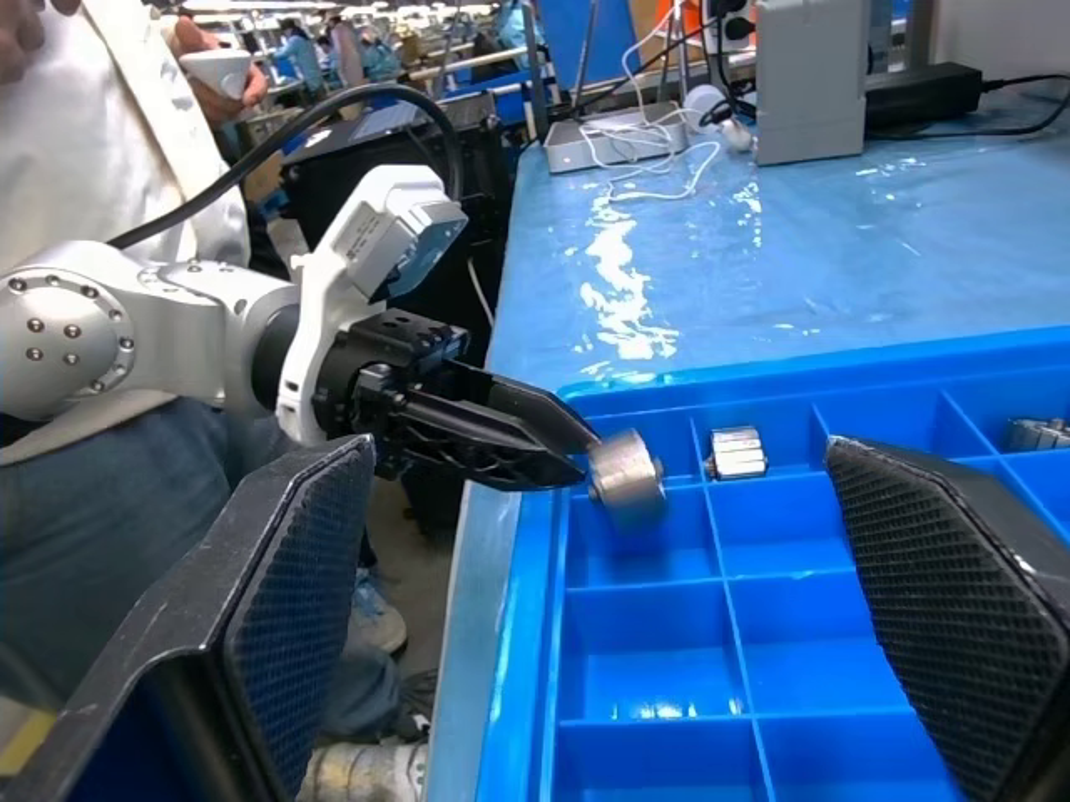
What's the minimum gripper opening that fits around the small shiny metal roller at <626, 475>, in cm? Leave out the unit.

2.7

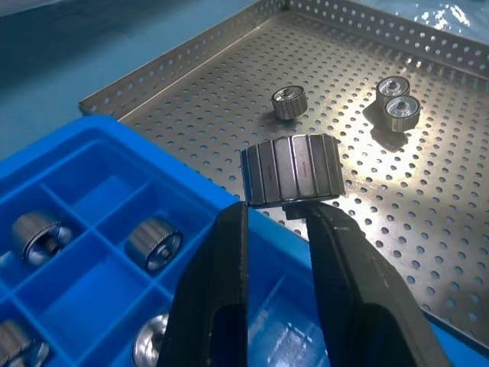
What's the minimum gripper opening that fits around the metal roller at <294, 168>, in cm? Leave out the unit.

2.1

